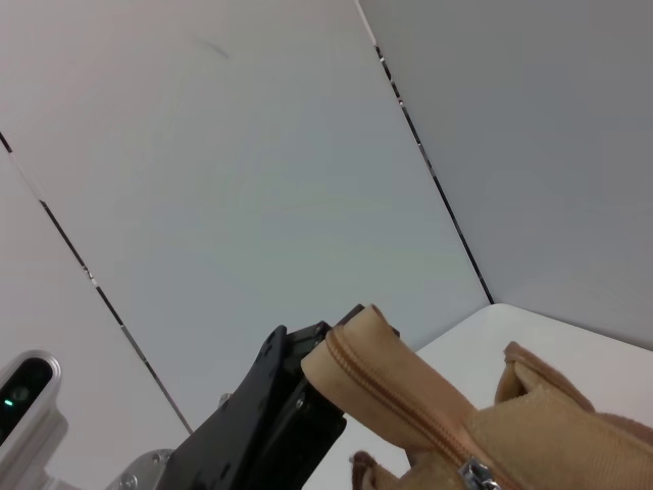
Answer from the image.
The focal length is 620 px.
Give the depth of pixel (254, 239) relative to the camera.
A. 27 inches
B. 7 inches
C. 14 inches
A
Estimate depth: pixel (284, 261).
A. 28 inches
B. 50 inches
A
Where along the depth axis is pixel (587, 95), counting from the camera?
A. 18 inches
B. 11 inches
A
